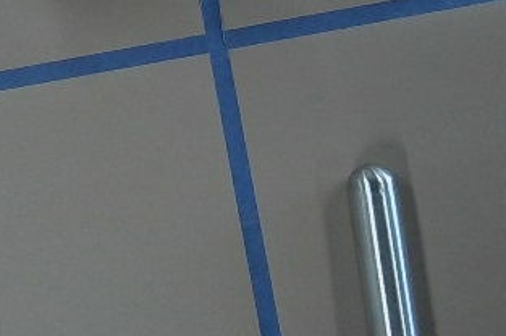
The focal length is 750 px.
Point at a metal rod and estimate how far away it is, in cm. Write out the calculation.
Location: (372, 184)
Edge pixels: (371, 333), (417, 326)
Span in the image = sqrt((417 - 371)^2 + (333 - 326)^2) = 47 px
Physical span: about 2.2 cm
Distance from the camera = focal length * physical span / span in the image = 750 * 2.2 / 47 = 35.1 cm
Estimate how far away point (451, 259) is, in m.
0.378
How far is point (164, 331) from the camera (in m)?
0.375
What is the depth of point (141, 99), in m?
0.378
